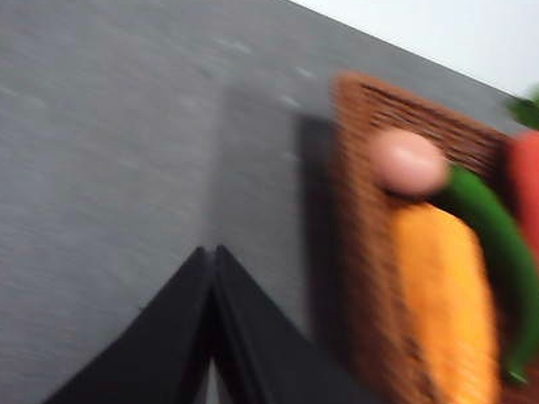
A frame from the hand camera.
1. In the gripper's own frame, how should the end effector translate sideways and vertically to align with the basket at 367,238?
7.2 centimeters right and 7.8 centimeters down
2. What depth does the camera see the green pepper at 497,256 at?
36.7 centimeters
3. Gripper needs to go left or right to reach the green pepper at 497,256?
right
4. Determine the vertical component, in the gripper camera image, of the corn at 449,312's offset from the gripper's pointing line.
10.1 centimeters down
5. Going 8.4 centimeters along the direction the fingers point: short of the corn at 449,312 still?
yes
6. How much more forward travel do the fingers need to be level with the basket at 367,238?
13.6 centimeters
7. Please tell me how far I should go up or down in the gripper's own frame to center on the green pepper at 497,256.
13.6 centimeters down
